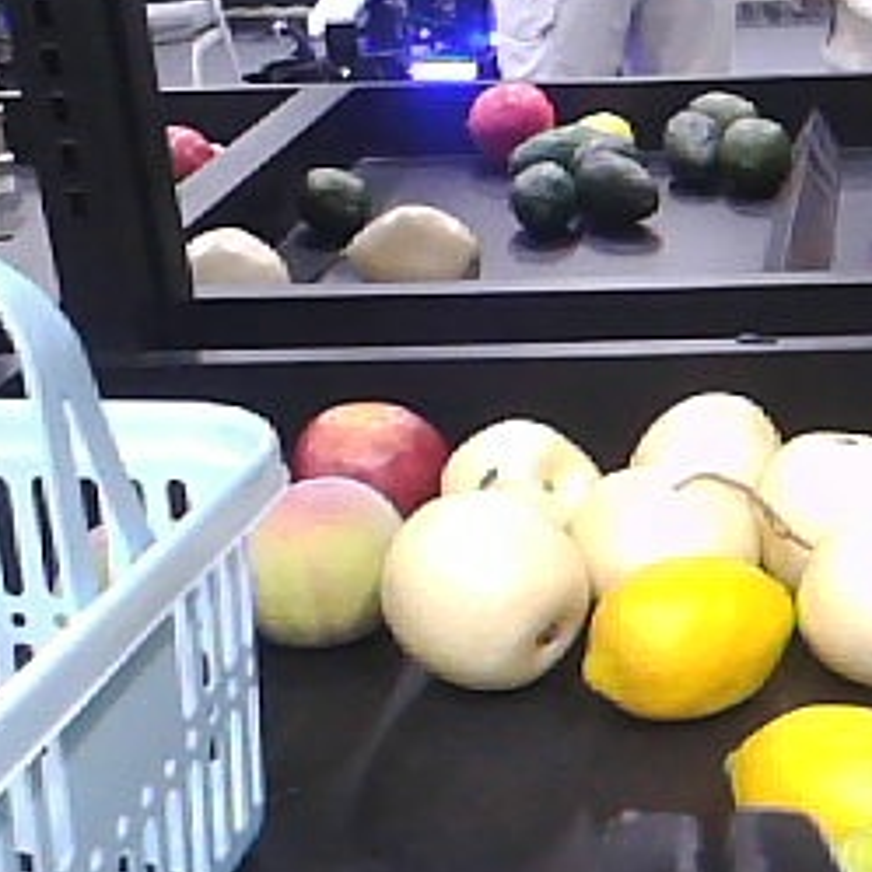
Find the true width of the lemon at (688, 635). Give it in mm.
82 millimetres
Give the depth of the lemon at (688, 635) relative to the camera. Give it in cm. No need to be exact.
68 centimetres
